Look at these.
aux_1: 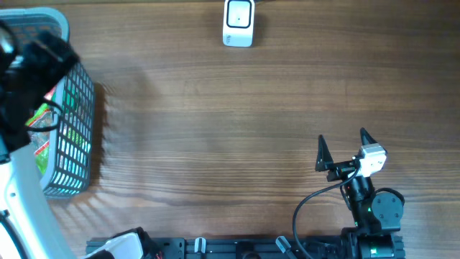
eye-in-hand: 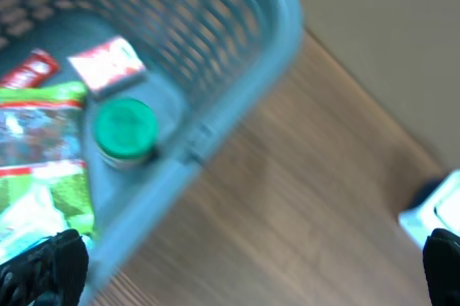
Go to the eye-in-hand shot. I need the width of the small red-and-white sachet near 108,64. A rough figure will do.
7 centimeters
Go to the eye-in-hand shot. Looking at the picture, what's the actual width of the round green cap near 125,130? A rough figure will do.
7 centimeters
